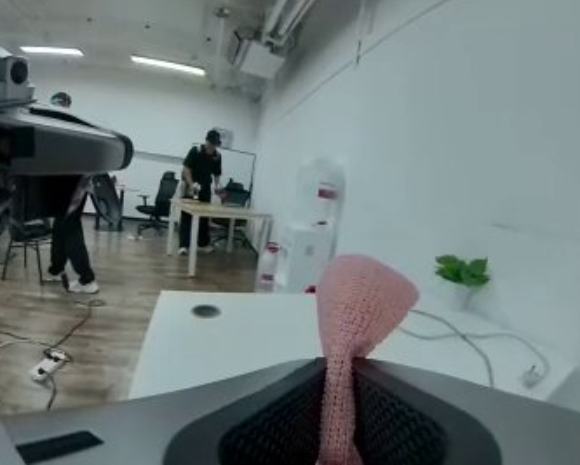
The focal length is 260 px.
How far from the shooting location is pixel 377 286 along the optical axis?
114 mm

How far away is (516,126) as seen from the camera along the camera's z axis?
0.61 m

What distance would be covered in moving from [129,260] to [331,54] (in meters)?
3.23

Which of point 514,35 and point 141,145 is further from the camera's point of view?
point 141,145

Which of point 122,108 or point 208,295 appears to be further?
point 122,108

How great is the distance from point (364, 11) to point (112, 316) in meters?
3.01

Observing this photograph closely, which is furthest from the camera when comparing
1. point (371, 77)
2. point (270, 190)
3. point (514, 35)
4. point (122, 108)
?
point (122, 108)

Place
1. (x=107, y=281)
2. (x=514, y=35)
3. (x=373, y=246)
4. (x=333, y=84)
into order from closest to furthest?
(x=514, y=35), (x=373, y=246), (x=333, y=84), (x=107, y=281)

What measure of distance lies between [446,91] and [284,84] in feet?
10.88

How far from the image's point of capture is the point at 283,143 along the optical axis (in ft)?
10.83

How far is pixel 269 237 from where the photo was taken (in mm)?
3482

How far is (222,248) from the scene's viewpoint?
4496 mm

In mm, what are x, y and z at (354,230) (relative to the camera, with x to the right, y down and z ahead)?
(378, -10, 1528)

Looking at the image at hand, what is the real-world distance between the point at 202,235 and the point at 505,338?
12.800ft

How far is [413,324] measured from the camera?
0.62 meters

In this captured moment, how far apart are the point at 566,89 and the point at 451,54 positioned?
57.3 centimetres

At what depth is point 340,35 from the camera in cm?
201.6

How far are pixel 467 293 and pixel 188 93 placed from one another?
5907 millimetres

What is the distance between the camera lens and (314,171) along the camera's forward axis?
5.534 ft

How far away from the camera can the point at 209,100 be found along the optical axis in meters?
5.15

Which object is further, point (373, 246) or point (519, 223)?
point (373, 246)

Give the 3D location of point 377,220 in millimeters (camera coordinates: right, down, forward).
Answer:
(451, -64, 1322)

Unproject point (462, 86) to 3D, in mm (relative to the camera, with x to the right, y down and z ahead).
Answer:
(661, -597, 822)
